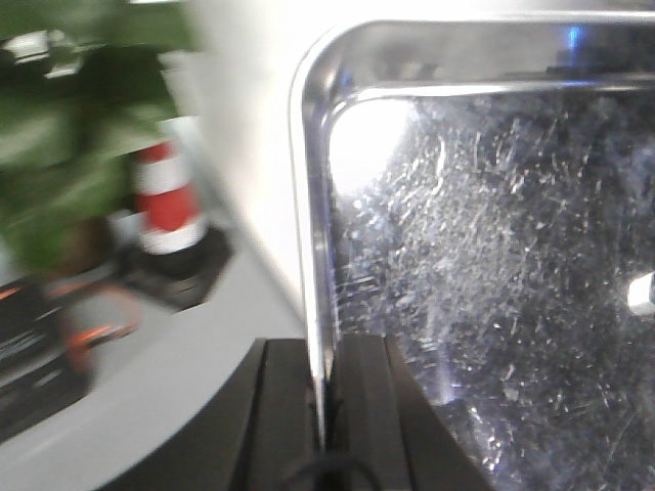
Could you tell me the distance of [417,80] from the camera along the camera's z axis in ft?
0.563

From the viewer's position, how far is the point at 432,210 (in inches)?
6.40

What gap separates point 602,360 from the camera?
167 millimetres

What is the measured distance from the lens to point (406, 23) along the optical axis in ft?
0.476

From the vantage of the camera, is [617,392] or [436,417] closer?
[436,417]

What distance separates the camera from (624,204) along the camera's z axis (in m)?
0.178

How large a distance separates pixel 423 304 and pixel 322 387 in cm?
7.8

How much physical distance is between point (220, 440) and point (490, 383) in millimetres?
114

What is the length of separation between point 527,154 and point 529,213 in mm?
20

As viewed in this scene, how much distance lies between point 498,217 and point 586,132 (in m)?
0.049

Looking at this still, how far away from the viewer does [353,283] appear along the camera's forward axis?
0.160 metres

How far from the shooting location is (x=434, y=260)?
16.4cm

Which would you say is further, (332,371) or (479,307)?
(479,307)

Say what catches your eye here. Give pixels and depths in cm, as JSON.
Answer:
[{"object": "tray", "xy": [491, 266], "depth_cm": 16.6}]

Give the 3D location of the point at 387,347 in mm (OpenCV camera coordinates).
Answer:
(14, 25, 99)

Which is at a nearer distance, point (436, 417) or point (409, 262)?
point (436, 417)

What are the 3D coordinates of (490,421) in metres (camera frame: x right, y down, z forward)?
(0.055, 0.063, 0.159)

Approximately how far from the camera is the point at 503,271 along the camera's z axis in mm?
166
